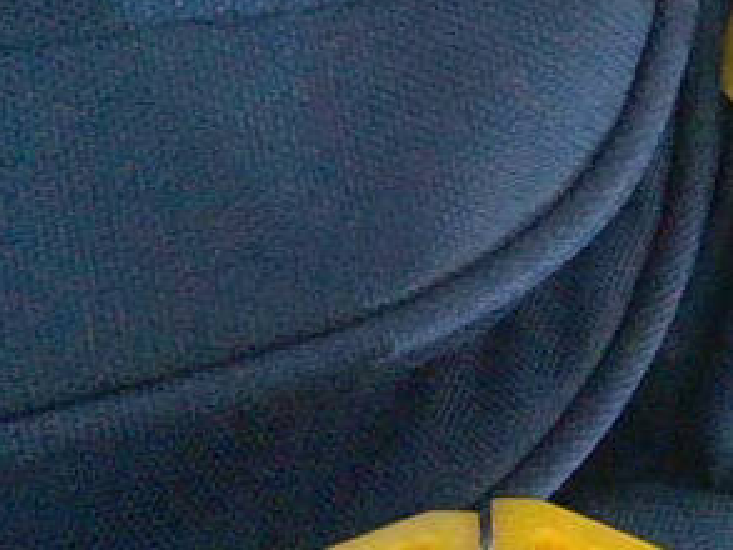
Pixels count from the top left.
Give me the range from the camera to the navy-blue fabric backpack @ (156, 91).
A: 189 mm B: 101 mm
B
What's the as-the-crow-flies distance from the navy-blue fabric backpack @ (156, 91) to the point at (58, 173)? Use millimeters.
13 mm.
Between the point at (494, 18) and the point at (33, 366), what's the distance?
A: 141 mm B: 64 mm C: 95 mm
B
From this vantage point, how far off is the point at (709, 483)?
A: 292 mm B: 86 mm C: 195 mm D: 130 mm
D
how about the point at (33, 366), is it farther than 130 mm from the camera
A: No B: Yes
A
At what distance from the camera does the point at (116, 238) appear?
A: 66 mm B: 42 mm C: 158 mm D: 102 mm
D
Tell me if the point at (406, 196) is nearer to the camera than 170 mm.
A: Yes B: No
A
